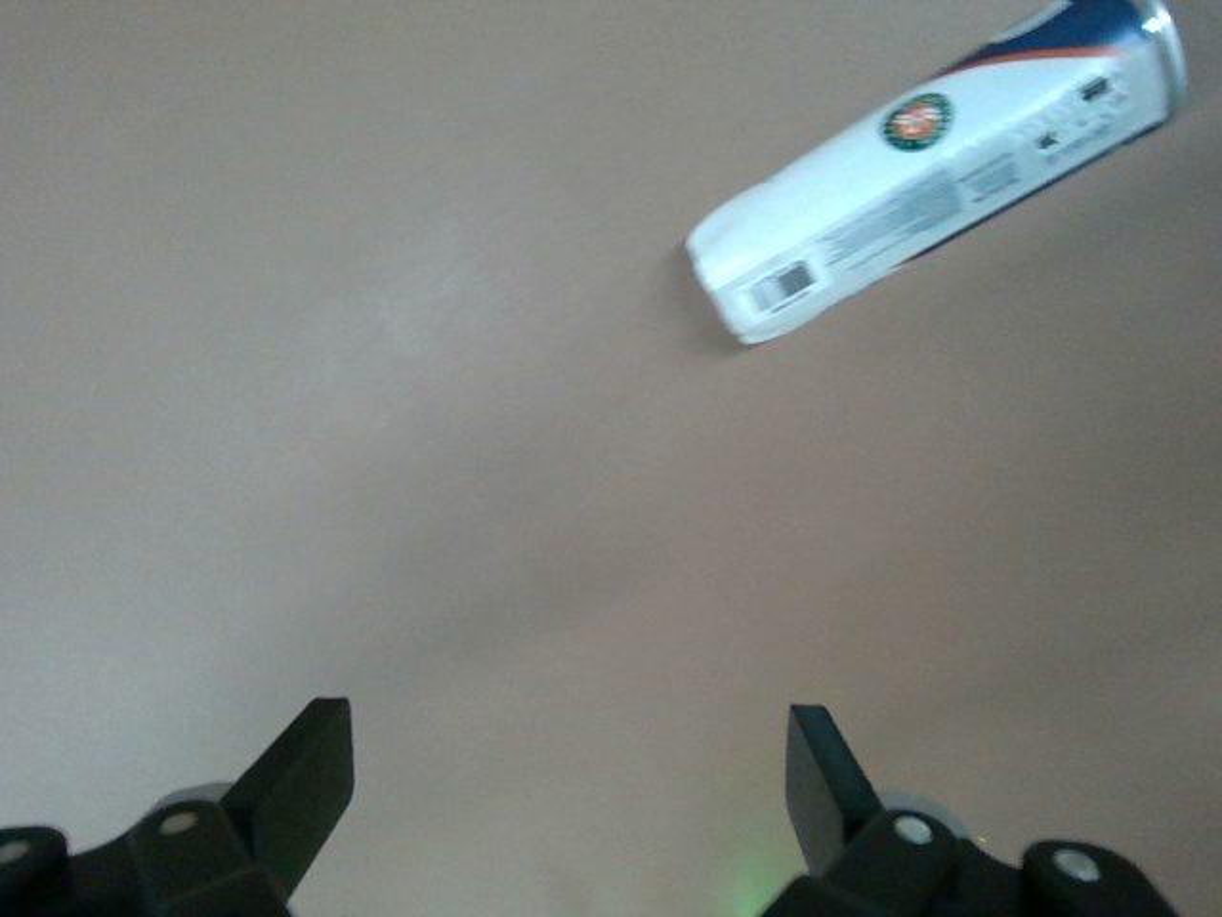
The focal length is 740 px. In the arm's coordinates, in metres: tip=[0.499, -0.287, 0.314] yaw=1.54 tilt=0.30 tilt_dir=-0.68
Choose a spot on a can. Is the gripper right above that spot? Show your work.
Can: at (1089, 75)
Where the gripper would land: (694, 403)
Gap right in the picture ≈ 0.170 m
Gap up in the picture ≈ 0.164 m
Picture right, in the arm's axes = (cos(yaw), sin(yaw)) = (cos(1.54), sin(1.54)) = (0.031, 1.000)
Picture up, in the arm's axes = (-sin(yaw), cos(yaw)) = (-1.000, 0.031)
Move = gap right × picture right + gap up × picture up = 0.170 × (0.031, 1.000) + 0.164 × (-1.000, 0.031) = (-0.159, 0.175) m
Target = tip + move = (0.499, -0.287) + (-0.159, 0.175) = (0.340, -0.112) m
Distance to move = √((-0.159)² + 0.175²) = 0.236 m
Lined up (within 0.02 m)? 0.236 ≥ 0.02, so no
